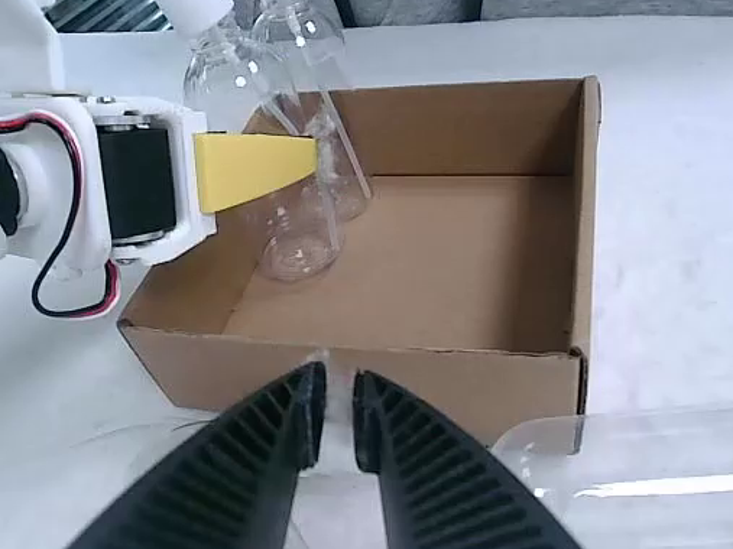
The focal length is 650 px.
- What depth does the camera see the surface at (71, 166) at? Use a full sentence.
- Measured from the camera, the surface at (71, 166) is 17.4 centimeters away.
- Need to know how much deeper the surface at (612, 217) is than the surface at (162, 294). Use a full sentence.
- Relative to the camera, the surface at (612, 217) is deeper than the surface at (162, 294) by 6.3 centimeters.
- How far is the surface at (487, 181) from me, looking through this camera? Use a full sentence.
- Seen from the camera, the surface at (487, 181) lies at a depth of 34.2 centimeters.
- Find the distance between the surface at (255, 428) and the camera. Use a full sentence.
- The camera sees the surface at (255, 428) at a depth of 11.4 centimeters.
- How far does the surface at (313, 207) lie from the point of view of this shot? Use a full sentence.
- From the lens, the surface at (313, 207) is about 29.8 centimeters away.
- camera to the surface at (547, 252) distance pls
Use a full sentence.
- The depth at the surface at (547, 252) is 30.1 centimeters.
